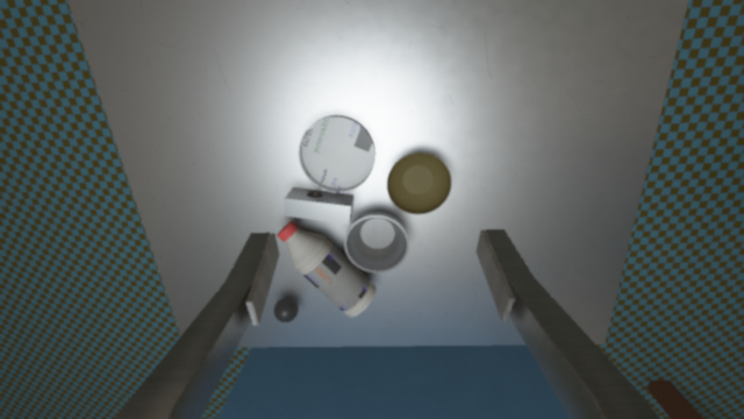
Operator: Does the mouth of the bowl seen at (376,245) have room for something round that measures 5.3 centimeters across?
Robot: yes
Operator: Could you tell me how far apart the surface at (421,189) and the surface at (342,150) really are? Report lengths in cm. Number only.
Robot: 12.2
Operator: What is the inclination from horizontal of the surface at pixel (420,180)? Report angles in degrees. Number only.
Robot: 0
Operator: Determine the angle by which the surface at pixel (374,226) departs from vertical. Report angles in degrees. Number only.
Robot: 90
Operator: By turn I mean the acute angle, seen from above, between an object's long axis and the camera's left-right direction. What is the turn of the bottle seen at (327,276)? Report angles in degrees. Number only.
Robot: 48
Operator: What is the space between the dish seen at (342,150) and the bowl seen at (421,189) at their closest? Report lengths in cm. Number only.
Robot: 2.1
